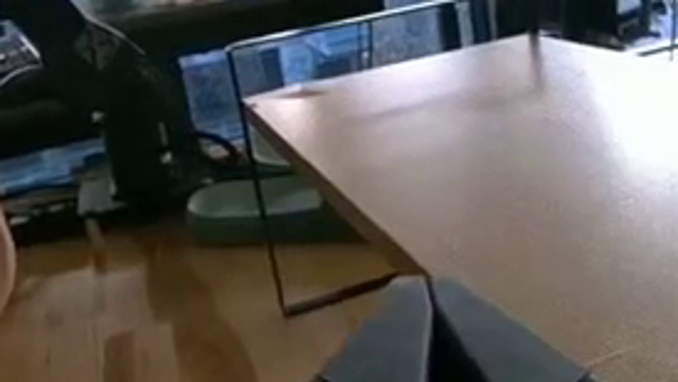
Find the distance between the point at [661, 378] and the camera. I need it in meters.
The camera is 0.173 m from the point at [661, 378].

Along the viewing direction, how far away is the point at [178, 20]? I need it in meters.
Roughly 1.086 m.

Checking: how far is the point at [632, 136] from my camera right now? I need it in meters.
It's roughly 0.322 m from the lens.

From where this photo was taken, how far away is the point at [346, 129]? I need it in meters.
0.393 m from the camera.

